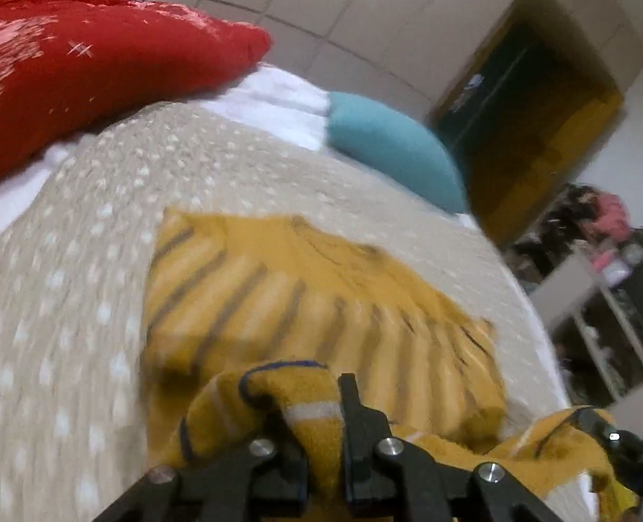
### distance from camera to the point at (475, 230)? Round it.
79 cm.

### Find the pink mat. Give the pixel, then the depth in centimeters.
I can't tell, because I don't see any pink mat.

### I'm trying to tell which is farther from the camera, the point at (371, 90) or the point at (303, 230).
The point at (371, 90).

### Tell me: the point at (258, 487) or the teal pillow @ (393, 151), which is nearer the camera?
The point at (258, 487).

